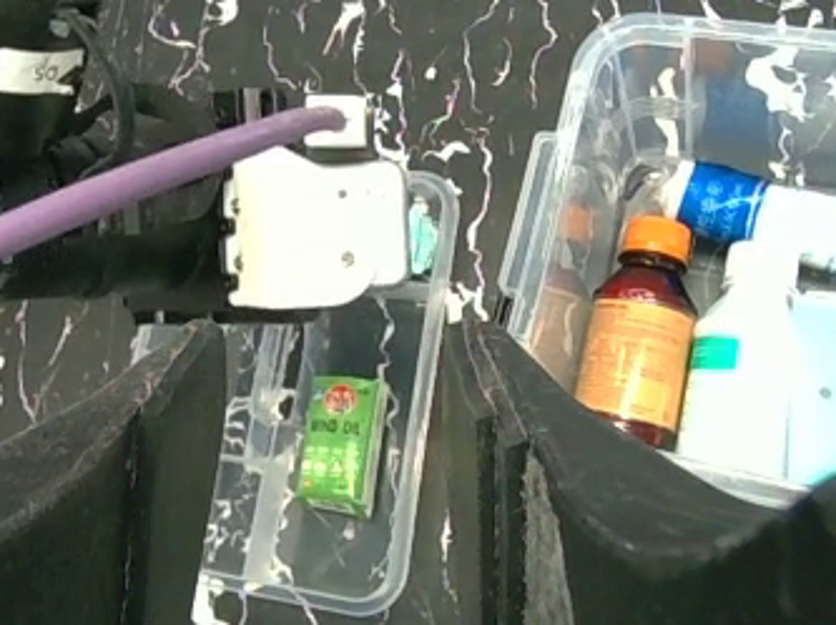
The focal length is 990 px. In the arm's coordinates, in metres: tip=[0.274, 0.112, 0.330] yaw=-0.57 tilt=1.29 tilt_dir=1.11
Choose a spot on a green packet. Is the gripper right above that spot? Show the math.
Green packet: pixel (342, 443)
Spot straight below the gripper: (600, 525)
Error right in the image ≈ -0.108 m
Error up in the image ≈ 0.037 m
Image right, in the arm's axes = (cos(yaw), sin(yaw)) = (cos(-0.57), sin(-0.57)) = (0.842, -0.540)
Image up, in the arm's axes = (-sin(yaw), cos(yaw)) = (0.540, 0.842)
Move = error right * image right + error up * image up = -0.108 * (0.842, -0.540) + 0.037 * (0.540, 0.842) = (-0.071, 0.089) m
Target = tip + move = (0.274, 0.112) + (-0.071, 0.089) = (0.203, 0.201) m
Length of the move = sqrt((-0.071)^2 + 0.089^2) = 0.114 m
Lined up (within 0.02 m)? 0.114 >= 0.02, so no
